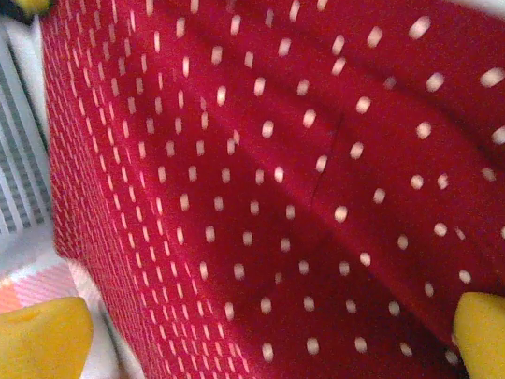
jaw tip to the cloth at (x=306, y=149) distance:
50 millimetres
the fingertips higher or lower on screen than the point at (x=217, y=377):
higher
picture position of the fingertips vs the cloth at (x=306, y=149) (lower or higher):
lower
